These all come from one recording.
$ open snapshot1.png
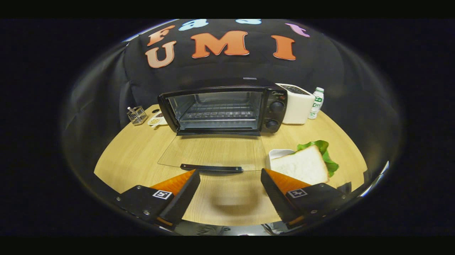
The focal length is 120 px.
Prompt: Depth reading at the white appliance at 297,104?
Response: 36.1 cm.

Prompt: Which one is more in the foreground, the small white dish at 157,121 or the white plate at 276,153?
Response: The white plate.

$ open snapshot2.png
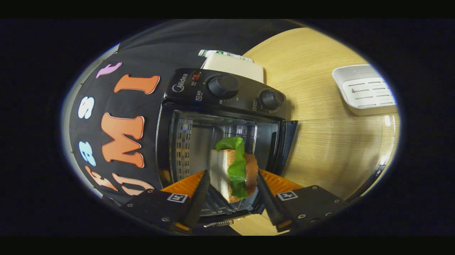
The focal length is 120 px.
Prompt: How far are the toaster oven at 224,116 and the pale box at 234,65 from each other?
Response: 17.7 cm.

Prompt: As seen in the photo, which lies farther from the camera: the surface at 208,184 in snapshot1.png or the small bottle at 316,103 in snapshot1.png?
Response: The small bottle at 316,103 in snapshot1.png.

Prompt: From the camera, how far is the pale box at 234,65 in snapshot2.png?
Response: 23.6 cm.

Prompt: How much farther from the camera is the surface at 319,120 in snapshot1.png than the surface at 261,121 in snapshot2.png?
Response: 28.6 cm.

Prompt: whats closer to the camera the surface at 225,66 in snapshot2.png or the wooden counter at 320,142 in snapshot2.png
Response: The wooden counter at 320,142 in snapshot2.png.

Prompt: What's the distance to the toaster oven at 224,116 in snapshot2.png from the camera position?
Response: 16.0 cm.

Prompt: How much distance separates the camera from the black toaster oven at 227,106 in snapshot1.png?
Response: 51.5 cm.

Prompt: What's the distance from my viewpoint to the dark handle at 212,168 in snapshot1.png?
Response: 29.5 cm.

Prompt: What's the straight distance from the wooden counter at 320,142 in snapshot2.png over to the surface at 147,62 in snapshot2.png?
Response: 95.1 cm.

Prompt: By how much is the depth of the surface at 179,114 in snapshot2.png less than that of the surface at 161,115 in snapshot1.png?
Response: 44.6 cm.

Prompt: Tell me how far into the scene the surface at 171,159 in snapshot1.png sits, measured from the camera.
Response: 33.4 cm.

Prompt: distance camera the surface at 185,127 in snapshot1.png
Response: 41.9 cm.

